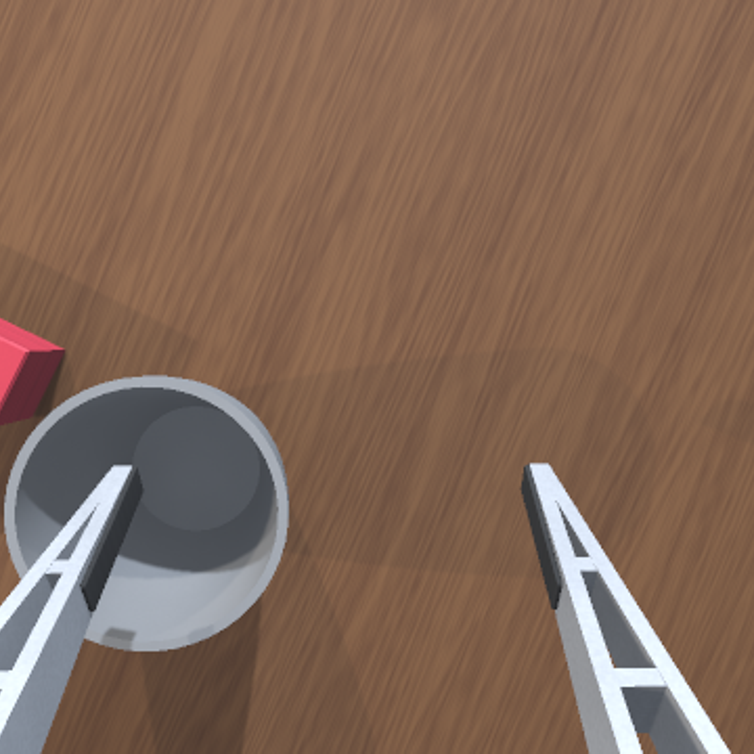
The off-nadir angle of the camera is 5 deg.
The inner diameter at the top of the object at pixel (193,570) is 66mm.
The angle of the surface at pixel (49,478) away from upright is 6 deg.
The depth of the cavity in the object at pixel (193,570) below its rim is 66mm.
